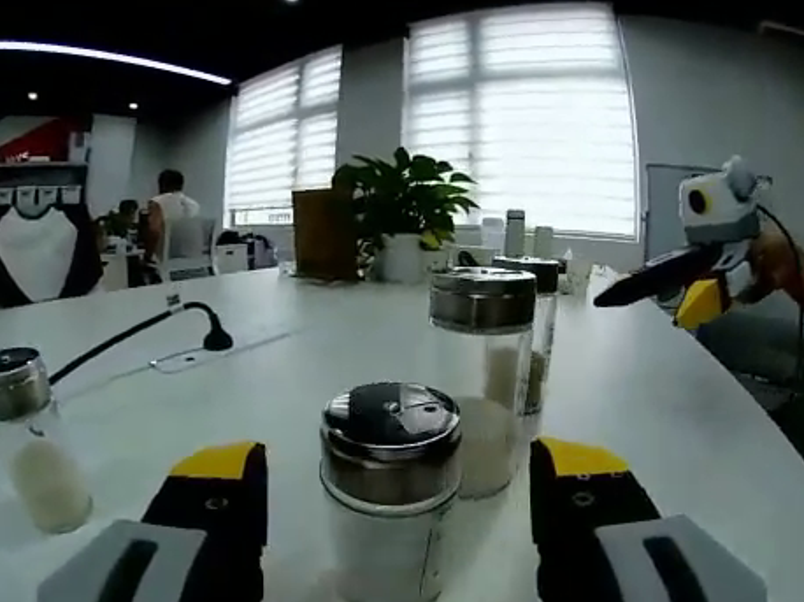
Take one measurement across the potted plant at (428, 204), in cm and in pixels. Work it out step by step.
Real size ≈ 30.3 cm
Opposite edges: (357, 228), (467, 192)
Size in the image = √((467 - 357)² + (228 - 192)²) = 116 px
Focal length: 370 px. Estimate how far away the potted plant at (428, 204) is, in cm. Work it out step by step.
Depth = focal length × real size / size in the image = 370 × 30.3 / 116 = 96.6 cm
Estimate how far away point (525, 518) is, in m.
0.155
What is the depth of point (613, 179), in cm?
206.8
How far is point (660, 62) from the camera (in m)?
1.707
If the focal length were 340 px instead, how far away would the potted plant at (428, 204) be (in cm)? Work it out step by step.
Depth = focal length × real size / size in the image = 340 × 30.3 / 116 = 88.8 cm
